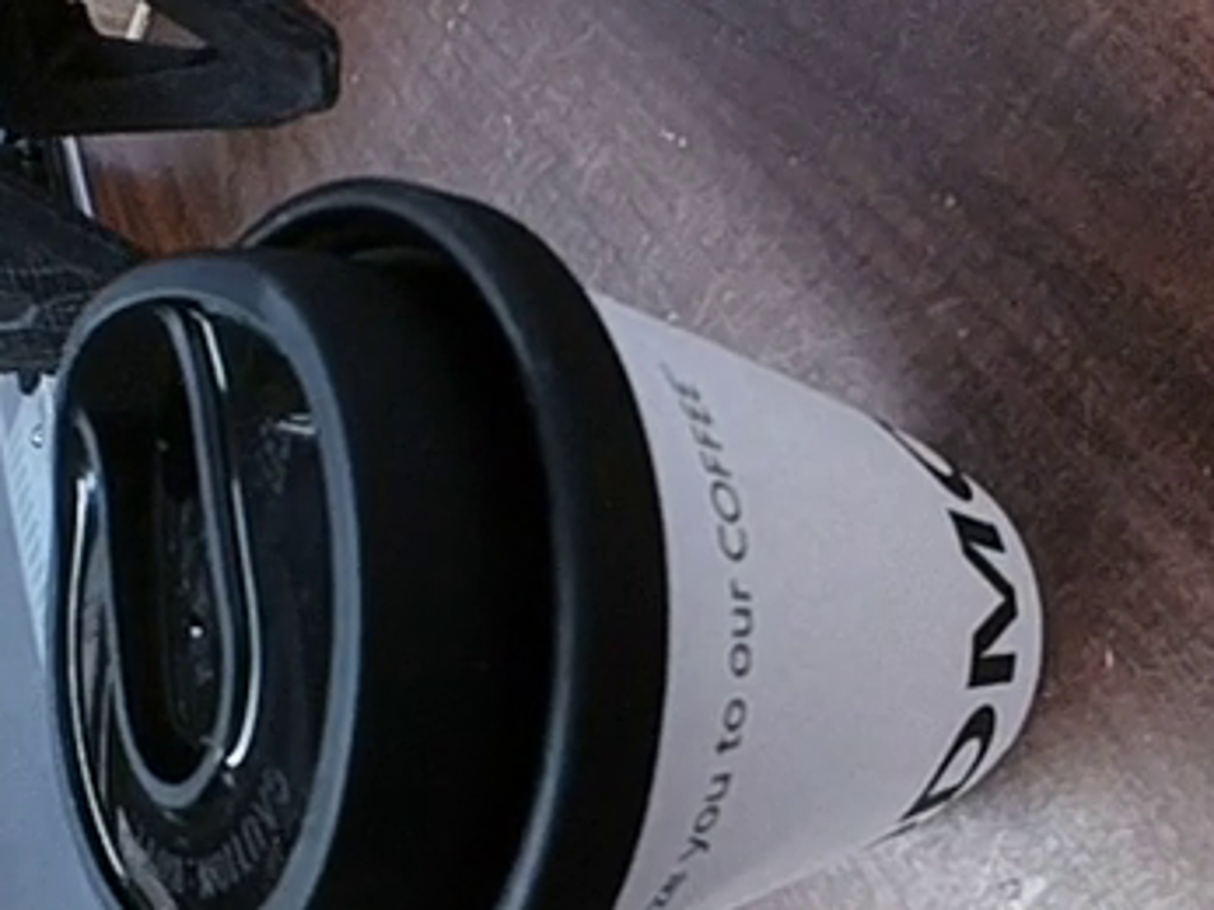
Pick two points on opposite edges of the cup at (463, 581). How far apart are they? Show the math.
True size ≈ 9.6 cm
Edges: (67, 779), (828, 399)
Apparent size = √((828 - 67)² + (779 - 399)²) = 851 px
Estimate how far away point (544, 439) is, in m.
0.087
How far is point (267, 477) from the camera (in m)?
0.096
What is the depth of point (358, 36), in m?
0.320
